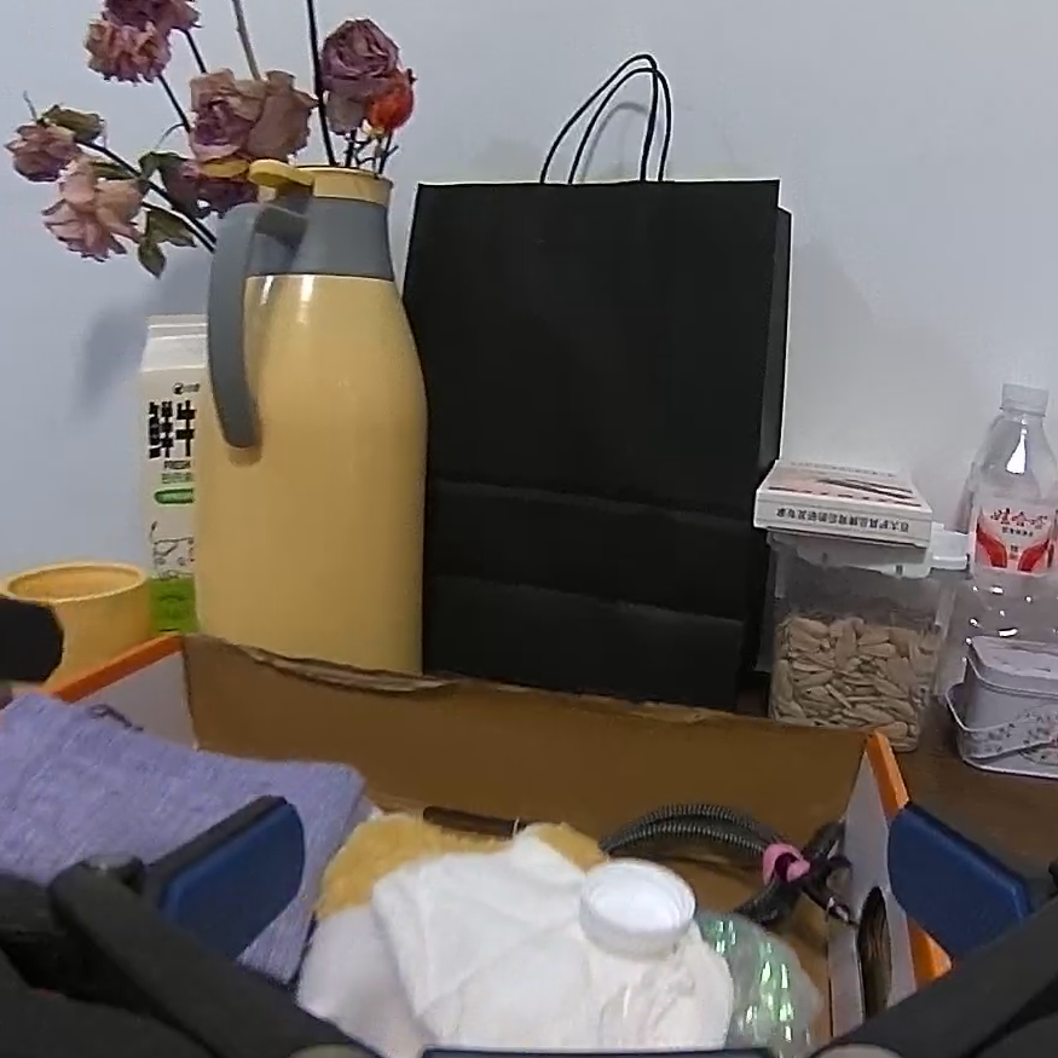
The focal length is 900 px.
* **the white bottle cap located at column 634, row 907 width (real):** 0.029 metres
* **the white bottle cap located at column 634, row 907 distance from viewpoint:** 0.219 metres
* **range to the purple cloth:** 0.262 metres
